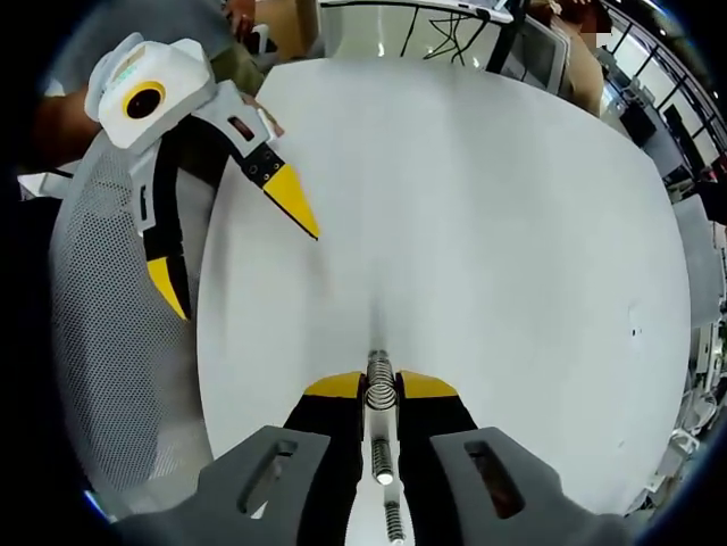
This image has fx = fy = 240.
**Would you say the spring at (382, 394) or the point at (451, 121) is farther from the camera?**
The point at (451, 121)

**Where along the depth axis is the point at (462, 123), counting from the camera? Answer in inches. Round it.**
10 in

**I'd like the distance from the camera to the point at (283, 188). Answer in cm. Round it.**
13 cm

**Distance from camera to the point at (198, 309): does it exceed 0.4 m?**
Nope

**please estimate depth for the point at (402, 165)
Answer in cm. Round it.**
24 cm

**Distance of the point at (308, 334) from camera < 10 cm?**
Nope

